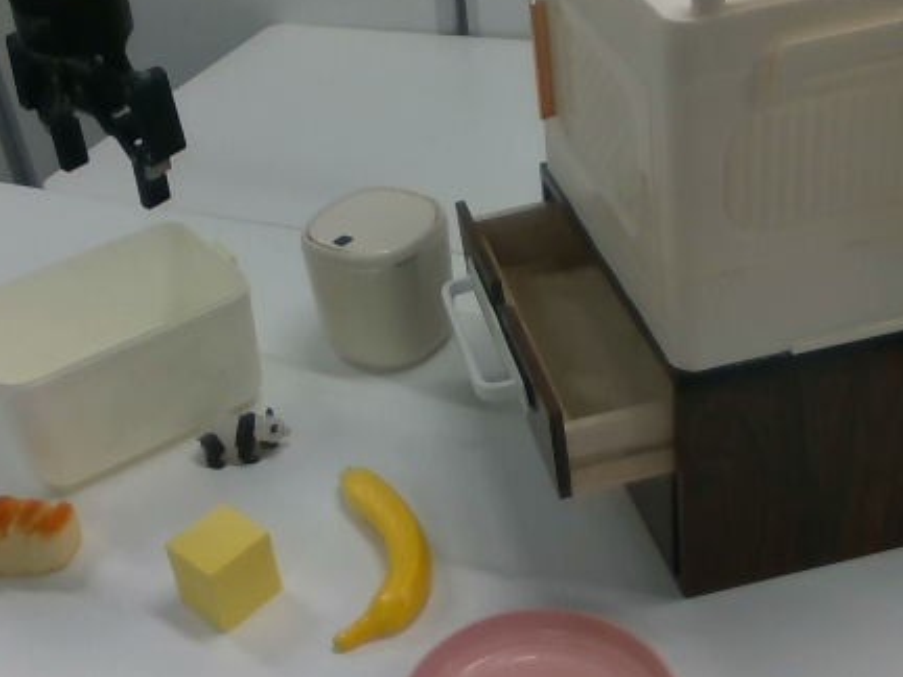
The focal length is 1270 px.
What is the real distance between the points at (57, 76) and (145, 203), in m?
0.103
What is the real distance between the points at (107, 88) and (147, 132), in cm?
4.1
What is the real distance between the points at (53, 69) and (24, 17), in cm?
6.4
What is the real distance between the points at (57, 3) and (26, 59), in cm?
10.6
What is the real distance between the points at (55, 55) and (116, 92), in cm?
4.5
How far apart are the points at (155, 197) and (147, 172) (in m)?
0.019
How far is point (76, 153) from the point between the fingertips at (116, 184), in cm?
4.6
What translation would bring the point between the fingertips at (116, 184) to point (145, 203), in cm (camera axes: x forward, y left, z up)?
-3.5, -2.9, -1.7
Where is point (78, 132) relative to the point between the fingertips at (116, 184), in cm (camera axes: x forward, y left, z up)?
1.3, 3.1, 4.0
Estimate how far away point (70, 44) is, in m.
0.813
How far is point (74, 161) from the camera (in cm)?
93.6
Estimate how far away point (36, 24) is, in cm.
80.7
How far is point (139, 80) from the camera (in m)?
0.818
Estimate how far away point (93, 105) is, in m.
0.849
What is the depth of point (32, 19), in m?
0.807
